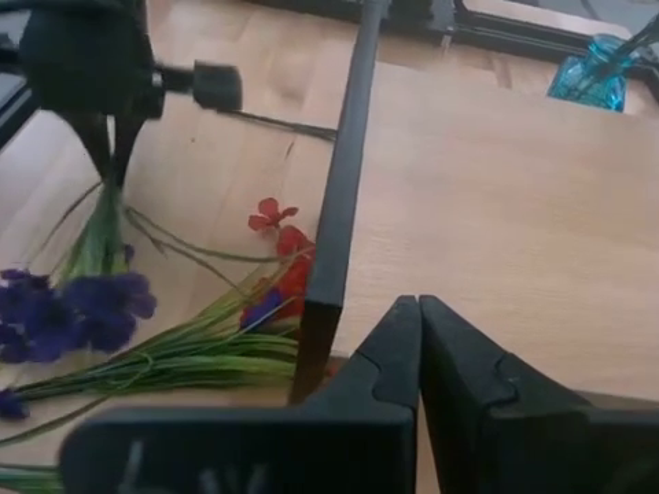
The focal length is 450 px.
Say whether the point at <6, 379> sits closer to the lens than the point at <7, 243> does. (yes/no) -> Yes.
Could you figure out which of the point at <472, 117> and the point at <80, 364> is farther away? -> The point at <80, 364>.
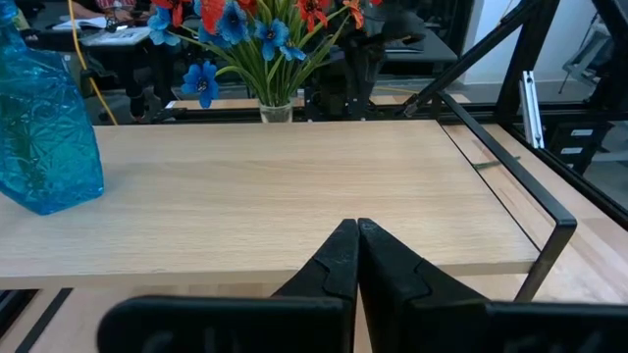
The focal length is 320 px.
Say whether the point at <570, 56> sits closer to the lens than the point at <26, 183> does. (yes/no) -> No.
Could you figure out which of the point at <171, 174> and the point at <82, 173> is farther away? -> The point at <171, 174>.
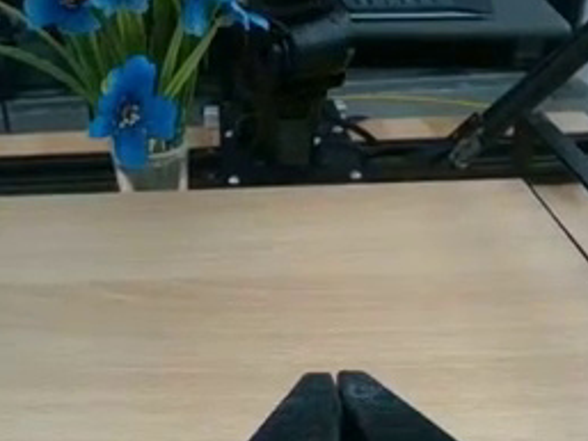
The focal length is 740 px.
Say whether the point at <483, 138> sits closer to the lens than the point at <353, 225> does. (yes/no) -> No.
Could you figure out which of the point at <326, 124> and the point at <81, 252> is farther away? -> The point at <326, 124>.
